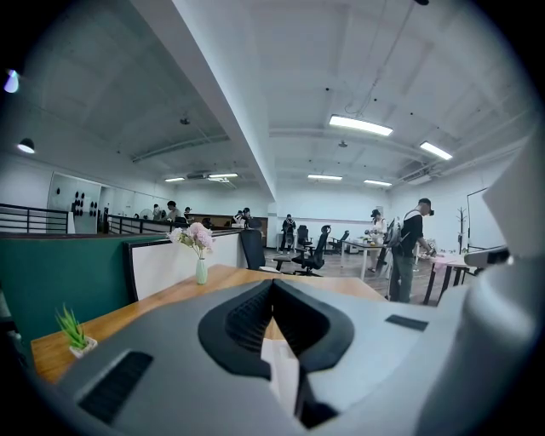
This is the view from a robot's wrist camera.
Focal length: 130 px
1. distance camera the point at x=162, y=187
About 504.0 cm.
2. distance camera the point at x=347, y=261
About 378.8 cm.
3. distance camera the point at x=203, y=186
About 535.3 cm.
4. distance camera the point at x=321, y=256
About 222.2 cm.
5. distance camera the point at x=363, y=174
About 419.9 cm.
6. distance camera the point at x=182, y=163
About 443.9 cm.
